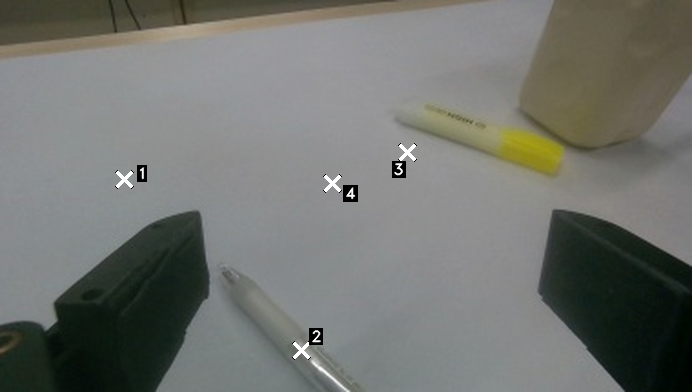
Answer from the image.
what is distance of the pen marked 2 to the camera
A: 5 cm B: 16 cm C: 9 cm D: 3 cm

B: 16 cm

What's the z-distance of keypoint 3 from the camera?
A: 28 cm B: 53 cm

A: 28 cm

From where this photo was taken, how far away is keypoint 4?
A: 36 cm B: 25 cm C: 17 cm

B: 25 cm

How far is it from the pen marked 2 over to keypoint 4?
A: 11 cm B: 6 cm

A: 11 cm

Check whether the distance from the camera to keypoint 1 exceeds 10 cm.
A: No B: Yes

B: Yes

